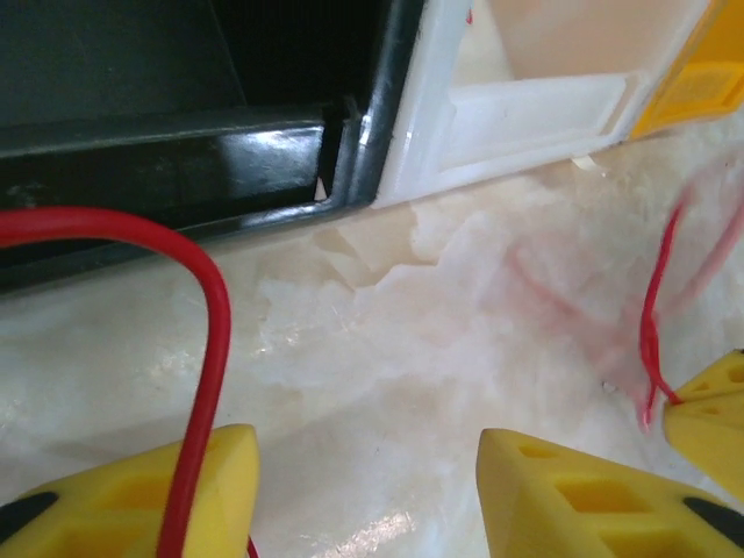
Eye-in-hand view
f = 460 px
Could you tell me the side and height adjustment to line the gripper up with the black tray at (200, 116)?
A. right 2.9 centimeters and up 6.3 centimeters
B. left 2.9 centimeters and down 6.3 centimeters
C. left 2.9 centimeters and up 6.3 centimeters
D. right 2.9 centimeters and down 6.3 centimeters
C
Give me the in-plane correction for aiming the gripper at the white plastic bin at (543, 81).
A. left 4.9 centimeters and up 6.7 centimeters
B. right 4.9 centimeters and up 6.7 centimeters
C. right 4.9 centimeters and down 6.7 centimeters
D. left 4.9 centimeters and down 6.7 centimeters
B
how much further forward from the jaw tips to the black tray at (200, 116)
1.3 centimeters
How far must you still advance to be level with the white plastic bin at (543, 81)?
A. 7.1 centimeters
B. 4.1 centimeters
A
